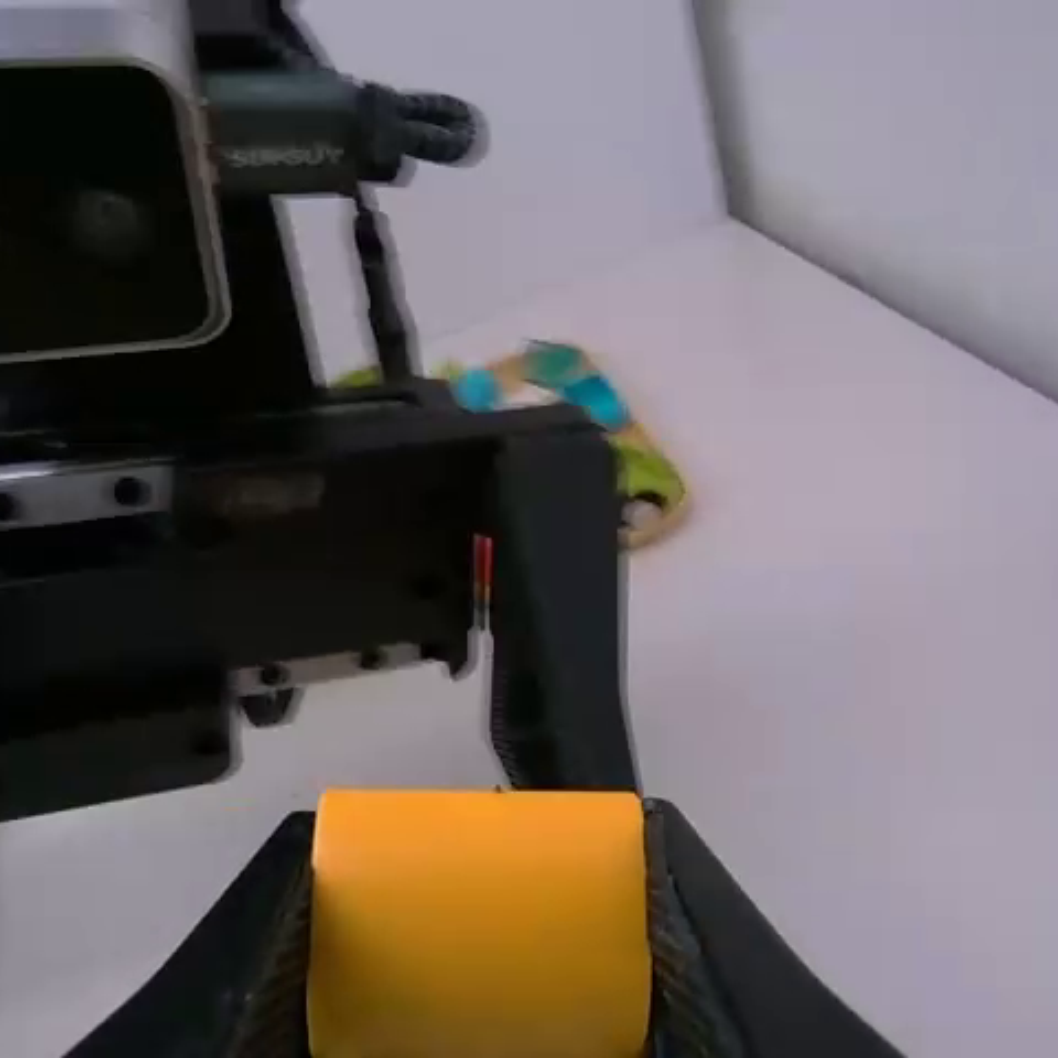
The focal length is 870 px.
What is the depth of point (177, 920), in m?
0.377
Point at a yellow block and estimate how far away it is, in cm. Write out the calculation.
Position in the image: (479, 920)
Edge pixels: (314, 924), (644, 924)
Apparent size = 644 - 314 = 330 px
True size ≈ 3.0 cm
Distance = focal length * true size / apparent size = 870 * 3.0 / 330 = 7.9 cm
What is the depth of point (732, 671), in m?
0.377
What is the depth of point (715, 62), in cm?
70.2
